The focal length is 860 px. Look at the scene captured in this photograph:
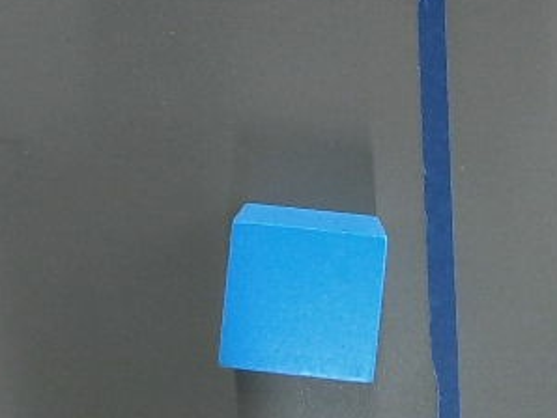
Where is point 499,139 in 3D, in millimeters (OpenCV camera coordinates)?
(82, -26, 319)

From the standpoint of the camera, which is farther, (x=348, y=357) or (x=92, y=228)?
(x=92, y=228)

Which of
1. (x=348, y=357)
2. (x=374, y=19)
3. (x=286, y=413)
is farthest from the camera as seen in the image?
(x=286, y=413)

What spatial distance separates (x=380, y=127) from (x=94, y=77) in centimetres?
10.9

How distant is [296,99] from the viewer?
0.32 m

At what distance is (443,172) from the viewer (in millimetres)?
321

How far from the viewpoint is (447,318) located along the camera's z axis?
0.33 meters

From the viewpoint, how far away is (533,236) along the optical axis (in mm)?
323

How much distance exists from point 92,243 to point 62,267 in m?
0.01

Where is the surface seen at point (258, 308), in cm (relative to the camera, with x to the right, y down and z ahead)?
(-0.6, 3.2, 28.3)

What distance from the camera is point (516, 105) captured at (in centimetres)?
31.7

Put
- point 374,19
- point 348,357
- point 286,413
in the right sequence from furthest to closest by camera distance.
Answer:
point 286,413 > point 374,19 > point 348,357

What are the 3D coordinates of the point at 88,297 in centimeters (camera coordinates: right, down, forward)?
(-7.3, 3.4, 33.4)

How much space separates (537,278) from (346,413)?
88 millimetres

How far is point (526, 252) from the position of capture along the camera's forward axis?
1.064 ft

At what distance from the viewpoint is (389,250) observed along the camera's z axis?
12.86 inches

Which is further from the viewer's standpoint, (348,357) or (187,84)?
(187,84)

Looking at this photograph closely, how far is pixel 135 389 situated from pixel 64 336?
1.33 inches

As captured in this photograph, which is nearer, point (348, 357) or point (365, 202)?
point (348, 357)

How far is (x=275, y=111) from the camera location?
321 mm

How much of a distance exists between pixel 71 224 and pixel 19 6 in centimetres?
8.5

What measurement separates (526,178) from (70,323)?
0.595 ft

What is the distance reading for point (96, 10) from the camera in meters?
0.32
